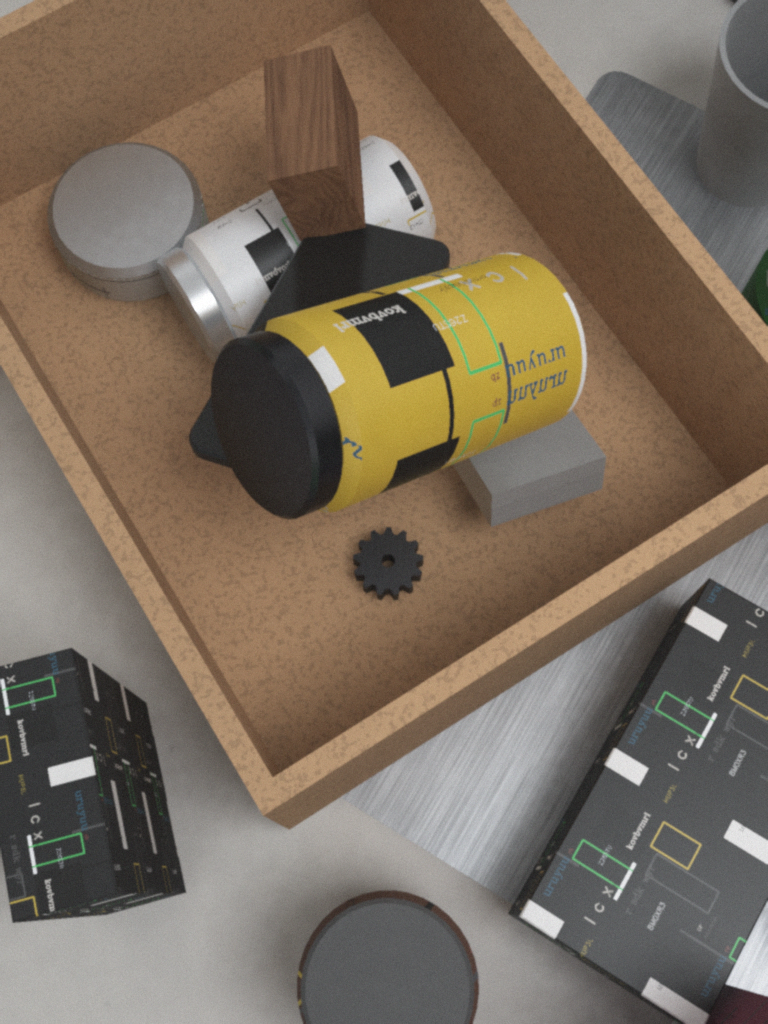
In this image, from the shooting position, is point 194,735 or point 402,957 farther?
point 194,735

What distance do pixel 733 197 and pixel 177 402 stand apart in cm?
33.5

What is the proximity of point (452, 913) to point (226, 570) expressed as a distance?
0.676ft

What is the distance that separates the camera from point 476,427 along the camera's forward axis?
19.54 inches

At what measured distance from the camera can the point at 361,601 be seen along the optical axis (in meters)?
0.627

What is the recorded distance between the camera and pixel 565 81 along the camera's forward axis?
583 millimetres

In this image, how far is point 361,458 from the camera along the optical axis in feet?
1.510

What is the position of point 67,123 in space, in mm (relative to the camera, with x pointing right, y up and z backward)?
(-176, 216, -673)

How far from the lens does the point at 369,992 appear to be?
0.483m

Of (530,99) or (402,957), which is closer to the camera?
(402,957)

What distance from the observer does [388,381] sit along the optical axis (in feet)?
1.516

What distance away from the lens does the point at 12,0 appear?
0.748 metres

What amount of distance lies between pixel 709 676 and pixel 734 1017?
0.145m

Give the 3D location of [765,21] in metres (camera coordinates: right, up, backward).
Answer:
(0.202, 0.259, -0.639)

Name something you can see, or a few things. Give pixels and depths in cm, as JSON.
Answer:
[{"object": "block", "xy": [313, 143], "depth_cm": 56.4}, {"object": "box", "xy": [80, 793], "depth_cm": 45.7}]

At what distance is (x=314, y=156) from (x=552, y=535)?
0.228m

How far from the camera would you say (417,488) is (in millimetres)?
646

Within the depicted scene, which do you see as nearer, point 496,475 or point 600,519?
point 496,475
